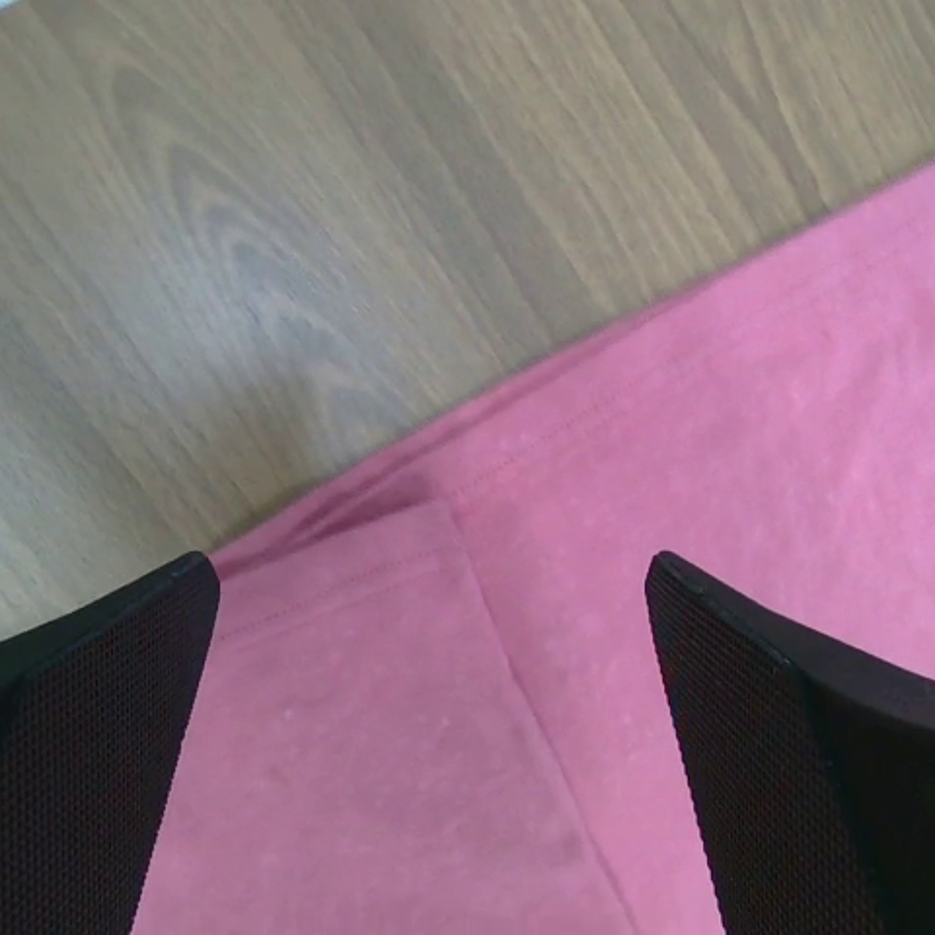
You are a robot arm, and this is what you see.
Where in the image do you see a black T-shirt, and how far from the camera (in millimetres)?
I don't see a black T-shirt.

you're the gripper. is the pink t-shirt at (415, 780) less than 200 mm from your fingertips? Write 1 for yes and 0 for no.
1

